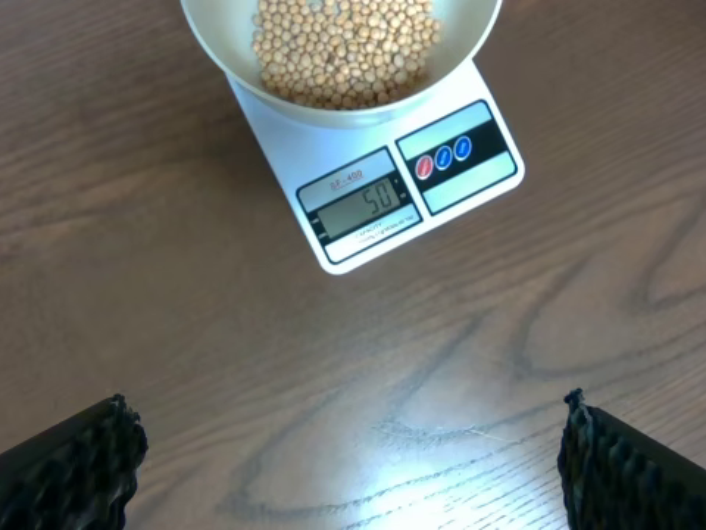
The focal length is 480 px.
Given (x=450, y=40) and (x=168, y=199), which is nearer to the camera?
(x=450, y=40)

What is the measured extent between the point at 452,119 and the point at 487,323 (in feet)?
0.45

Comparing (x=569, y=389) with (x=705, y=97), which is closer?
(x=569, y=389)

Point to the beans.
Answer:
(346,46)

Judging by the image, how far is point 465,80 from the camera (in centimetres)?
31.6

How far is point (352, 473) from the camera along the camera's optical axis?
313mm

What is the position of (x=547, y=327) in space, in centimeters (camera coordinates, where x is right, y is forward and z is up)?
(13.3, 32.3, -4.3)

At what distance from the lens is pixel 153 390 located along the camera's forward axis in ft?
1.04

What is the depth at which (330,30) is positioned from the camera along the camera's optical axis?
11.52 inches

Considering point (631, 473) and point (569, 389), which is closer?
point (631, 473)

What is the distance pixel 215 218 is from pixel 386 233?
11.8 centimetres

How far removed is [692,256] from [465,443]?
0.20 metres

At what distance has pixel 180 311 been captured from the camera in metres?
0.32

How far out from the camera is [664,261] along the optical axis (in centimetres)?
32.8

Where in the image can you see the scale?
(471, 183)

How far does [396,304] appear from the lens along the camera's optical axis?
1.063 feet

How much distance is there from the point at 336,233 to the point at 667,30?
0.29m

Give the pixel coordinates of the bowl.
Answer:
[222, 46]

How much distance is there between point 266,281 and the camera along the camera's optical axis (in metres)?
0.33

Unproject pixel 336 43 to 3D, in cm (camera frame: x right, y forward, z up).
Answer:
(-1.0, 29.1, 13.5)
